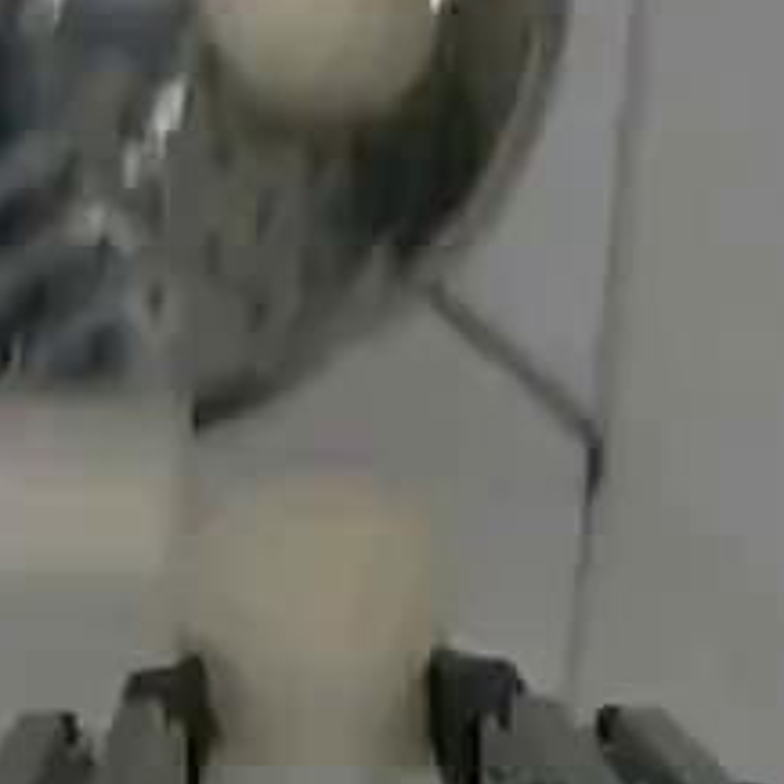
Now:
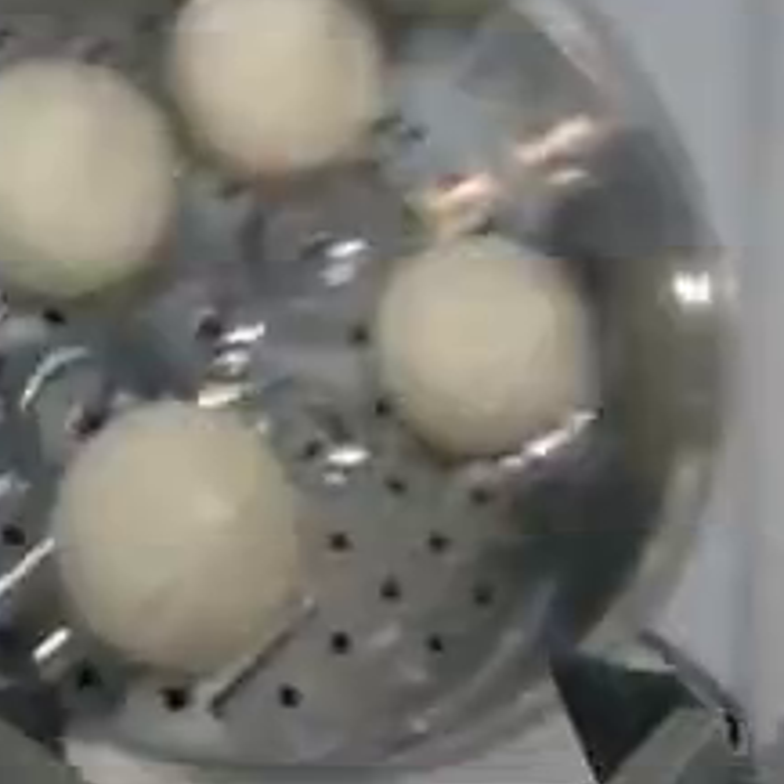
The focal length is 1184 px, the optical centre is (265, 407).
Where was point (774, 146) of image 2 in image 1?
out of view
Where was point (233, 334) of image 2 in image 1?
out of view
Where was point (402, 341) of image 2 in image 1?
out of view
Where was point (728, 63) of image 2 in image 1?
out of view
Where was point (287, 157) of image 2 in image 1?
out of view
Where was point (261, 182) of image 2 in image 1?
out of view
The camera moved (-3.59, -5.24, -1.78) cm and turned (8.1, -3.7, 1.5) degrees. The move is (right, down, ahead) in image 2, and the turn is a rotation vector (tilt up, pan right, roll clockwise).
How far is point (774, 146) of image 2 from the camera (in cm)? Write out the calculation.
In image 1: out of view, so can't triangulate
Depth by eye ≈ 68.2 cm
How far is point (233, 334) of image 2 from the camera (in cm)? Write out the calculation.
In image 1: out of view, so can't triangulate
Depth by eye ≈ 39.3 cm
